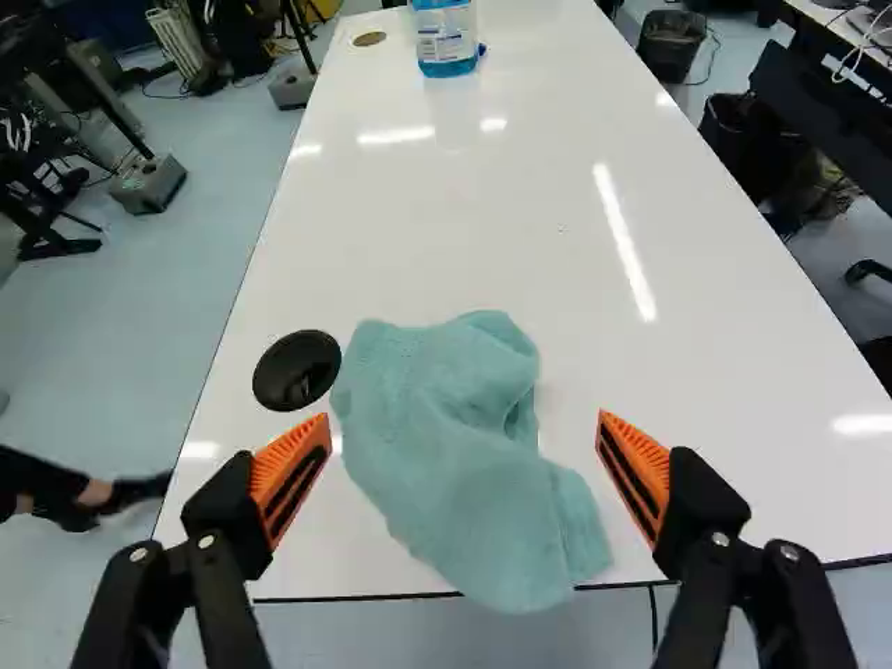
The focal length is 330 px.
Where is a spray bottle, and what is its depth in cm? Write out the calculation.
Pixel: (448, 39)
Endpoints: (416, 40), (477, 33)
Span in the image = √((477 - 416)² + (40 - 33)²) = 61 px
Actual span ≈ 10.4 cm
Distance = focal length · actual span / span in the image = 330 · 10.4 / 61 = 56.3 cm
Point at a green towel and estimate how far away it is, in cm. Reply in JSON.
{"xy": [448, 453], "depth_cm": 21.8}
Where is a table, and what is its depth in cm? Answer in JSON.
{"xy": [448, 225], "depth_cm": 40.3}
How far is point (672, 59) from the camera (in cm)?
153.8
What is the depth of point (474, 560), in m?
0.201
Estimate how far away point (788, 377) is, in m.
0.269
